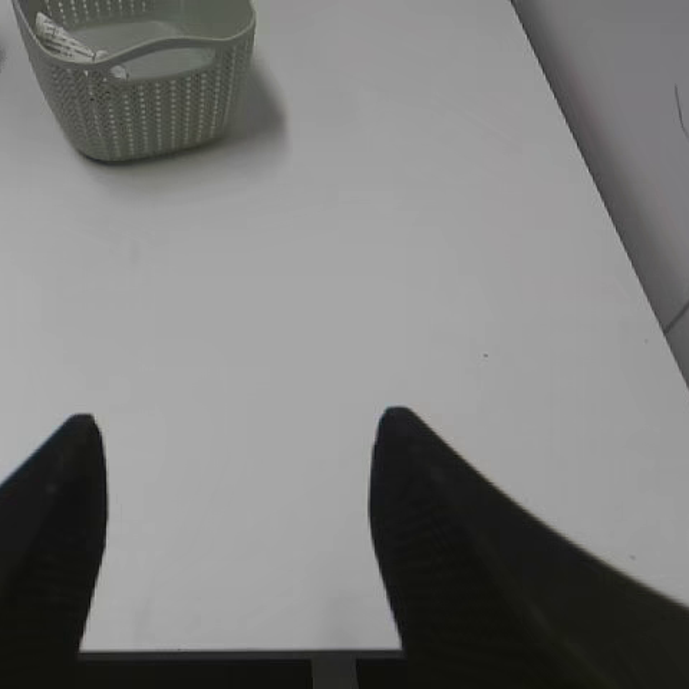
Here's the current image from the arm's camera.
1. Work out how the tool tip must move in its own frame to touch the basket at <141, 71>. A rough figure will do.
left 6 cm / up 3 cm / forward 39 cm
